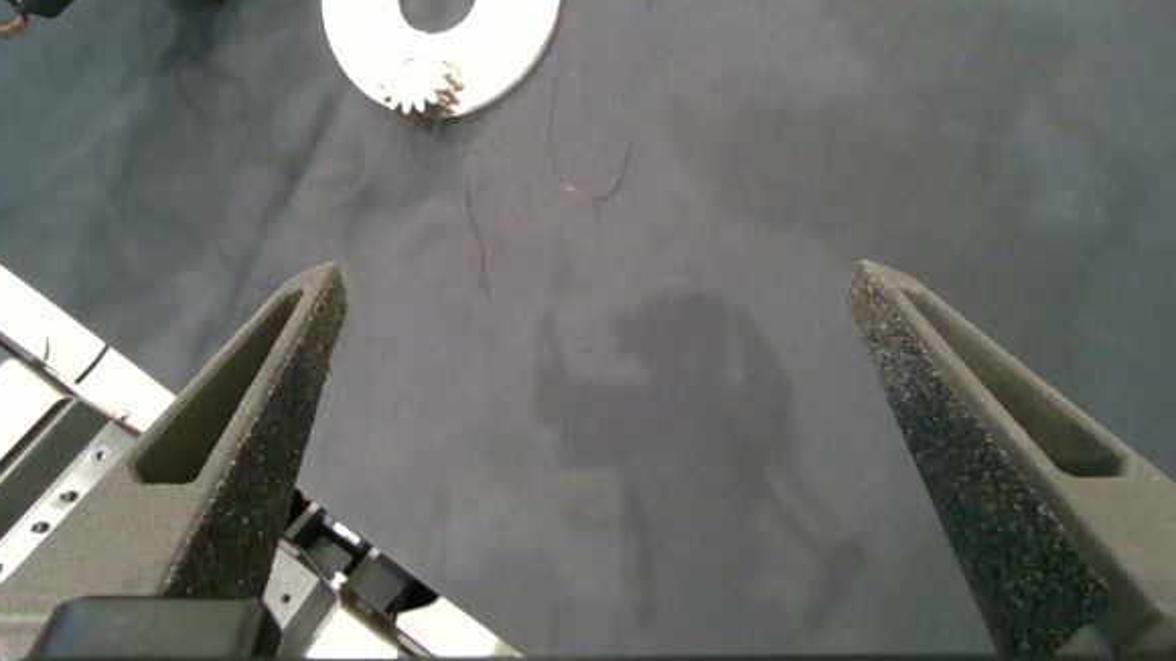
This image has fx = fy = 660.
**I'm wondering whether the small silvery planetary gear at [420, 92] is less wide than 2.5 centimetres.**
no

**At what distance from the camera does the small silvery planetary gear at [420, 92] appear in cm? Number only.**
34.6

